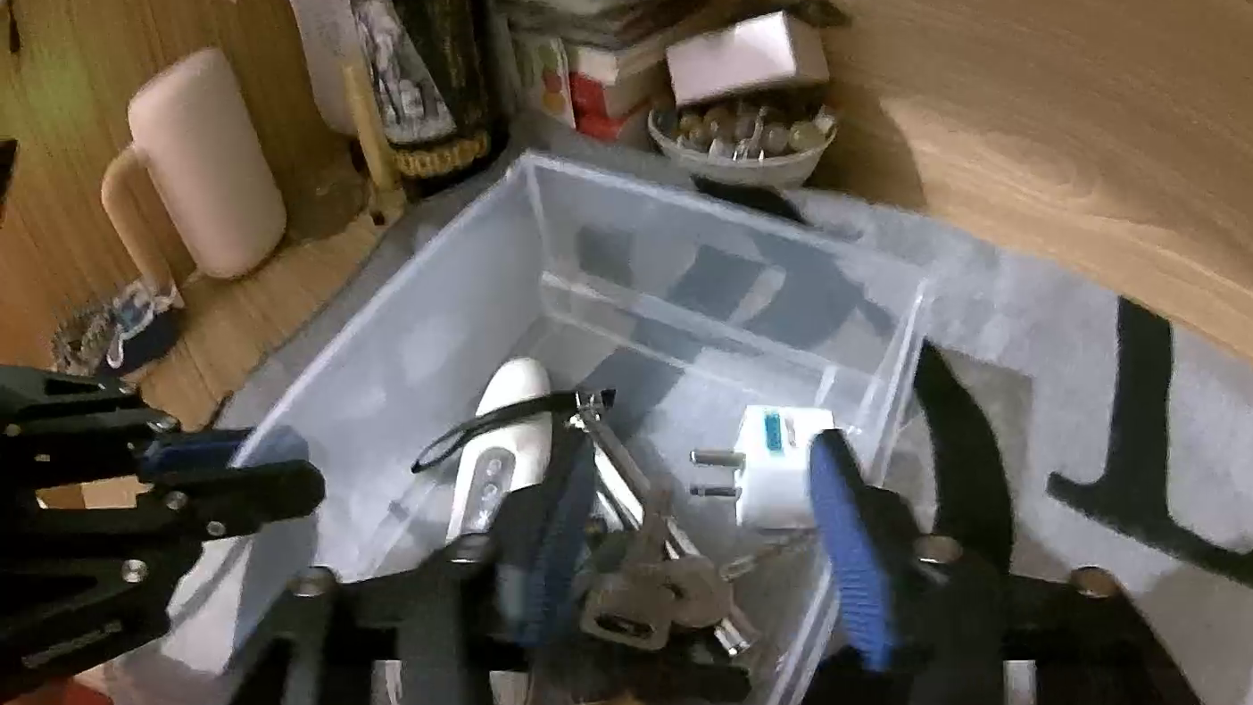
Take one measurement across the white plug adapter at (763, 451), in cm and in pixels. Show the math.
Physical span ~ 4.0 cm
Opposite edges: (759, 530), (766, 404)
Apparent span = sqrt((766 - 759)**2 + (530 - 404)**2) = 126 px
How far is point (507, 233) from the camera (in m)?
0.21
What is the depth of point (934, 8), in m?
0.25
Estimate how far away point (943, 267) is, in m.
0.27
